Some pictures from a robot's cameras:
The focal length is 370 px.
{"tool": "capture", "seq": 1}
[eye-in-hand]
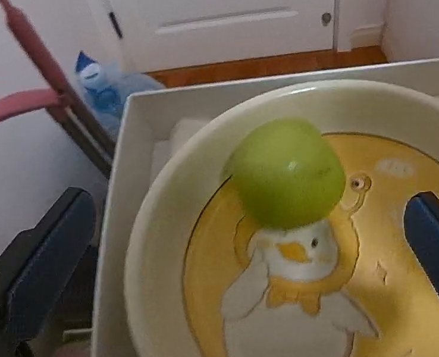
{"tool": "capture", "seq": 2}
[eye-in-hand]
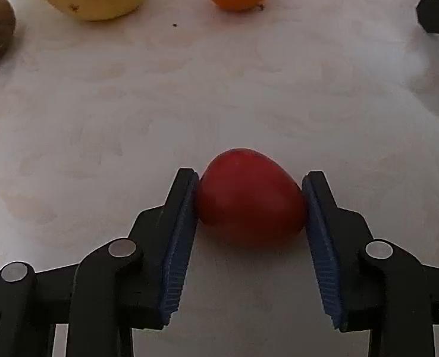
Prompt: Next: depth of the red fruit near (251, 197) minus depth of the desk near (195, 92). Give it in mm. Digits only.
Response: -42

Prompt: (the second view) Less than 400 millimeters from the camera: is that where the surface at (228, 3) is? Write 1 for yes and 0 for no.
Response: 1

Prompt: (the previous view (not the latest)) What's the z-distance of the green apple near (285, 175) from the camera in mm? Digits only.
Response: 151

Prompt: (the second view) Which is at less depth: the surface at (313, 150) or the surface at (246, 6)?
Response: surface at (313, 150)

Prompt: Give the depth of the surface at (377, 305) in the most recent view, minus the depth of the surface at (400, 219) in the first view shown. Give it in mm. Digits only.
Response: -105

